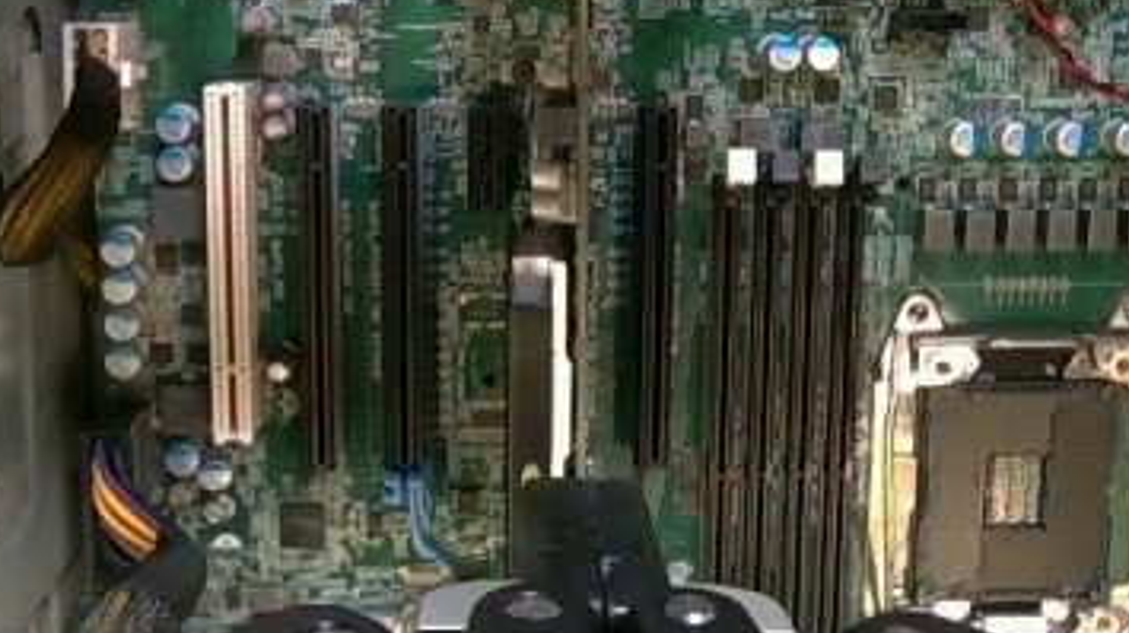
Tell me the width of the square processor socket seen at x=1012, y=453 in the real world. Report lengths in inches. Around 1.9 inches.
